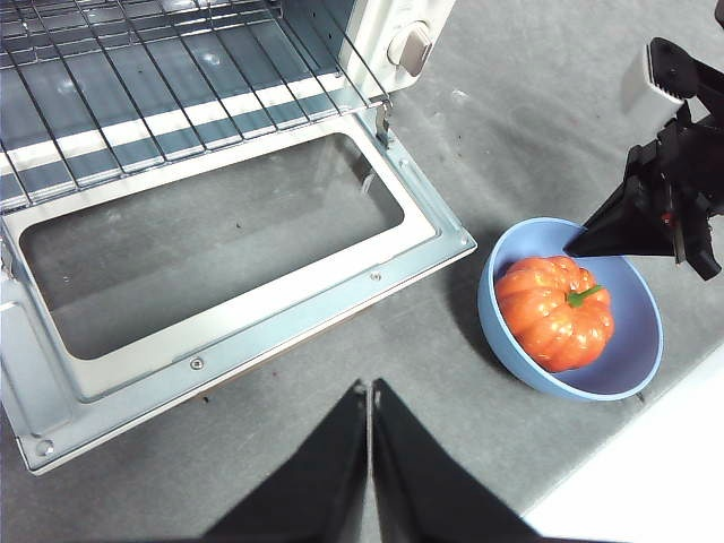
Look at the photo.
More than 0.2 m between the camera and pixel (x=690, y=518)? Yes.
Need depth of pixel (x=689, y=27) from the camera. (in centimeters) ~71.6 cm.
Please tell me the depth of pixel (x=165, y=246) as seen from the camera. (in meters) ~0.341 m.
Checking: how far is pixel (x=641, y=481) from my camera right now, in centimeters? ~36.6 cm.
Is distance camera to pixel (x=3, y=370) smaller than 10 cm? No.
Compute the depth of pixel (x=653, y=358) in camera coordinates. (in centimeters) ~34.9 cm.
